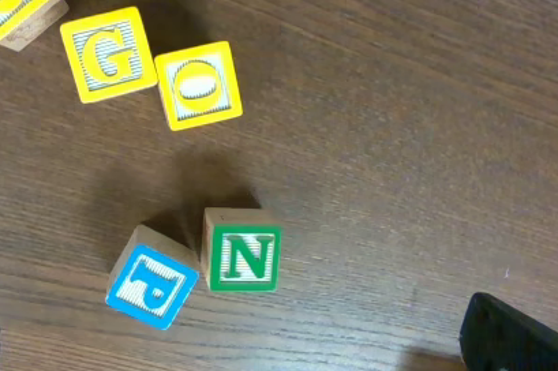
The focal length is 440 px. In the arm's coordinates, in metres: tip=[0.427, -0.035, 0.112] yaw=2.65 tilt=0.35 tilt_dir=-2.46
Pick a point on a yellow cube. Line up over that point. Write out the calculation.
Yellow cube: pixel (198, 87)
Going straight down, the gripper lands at: (179, 210)
Gap right in the picture ≈ 0.006 m
Gap up in the picture ≈ 0.057 m
Picture right, in the arm's axes = (cos(yaw), sin(yaw)) = (cos(2.65), sin(2.65)) = (-0.882, 0.472)
Picture up, in the arm's axes = (-sin(yaw), cos(yaw)) = (-0.472, -0.882)
Move = gap right × picture right + gap up × picture up = 0.006 × (-0.882, 0.472) + 0.057 × (-0.472, -0.882) = (-0.032, -0.047) m
New position = tip + move = (0.427, -0.035) + (-0.032, -0.047) = (0.395, -0.082) m
Distance to move = √((-0.032)² + (-0.047)²) = 0.057 m
Lined up before the move (within 0.02 m)? 0.057 ≥ 0.02, so no
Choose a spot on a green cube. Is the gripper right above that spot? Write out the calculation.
Green cube: pixel (240, 231)
Going straight down, the gripper lands at: (179, 210)
Gap right in the picture ≈ 0.024 m
Gap up in the picture ≈ -0.003 m
Picture right, in the arm's axes = (cos(yaw), sin(yaw)) = (cos(2.65), sin(2.65)) = (-0.882, 0.472)
Picture up, in the arm's axes = (-sin(yaw), cos(yaw)) = (-0.472, -0.882)
Move = gap right × picture right + gap up × picture up = 0.024 × (-0.882, 0.472) + (-0.003) × (-0.472, -0.882) = (-0.020, 0.014) m
New position = tip + move = (0.427, -0.035) + (-0.020, 0.014) = (0.407, -0.021) m
Distance to move = √((-0.020)² + 0.014²) = 0.024 m
Lined up (within 0.02 m)? 0.024 ≥ 0.02, so no
